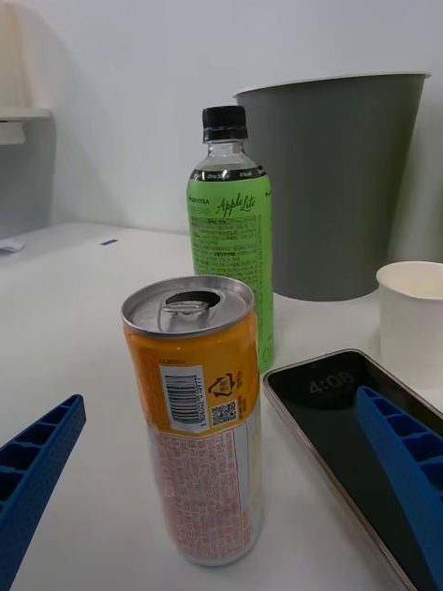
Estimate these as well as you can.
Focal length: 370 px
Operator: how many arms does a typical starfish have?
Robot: a typical starfish has five arms.
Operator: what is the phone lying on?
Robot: it's lying on the white table.
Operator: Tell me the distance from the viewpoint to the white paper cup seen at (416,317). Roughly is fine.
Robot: 25 centimeters
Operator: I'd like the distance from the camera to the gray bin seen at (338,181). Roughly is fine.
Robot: 36 centimeters
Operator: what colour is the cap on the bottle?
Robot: the bottle's cap is black.
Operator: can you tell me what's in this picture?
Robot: a white table holds an opened drink can, a bottle, a phone, a paper cup and a big gray bin, with blue gripper fingers at the edges.
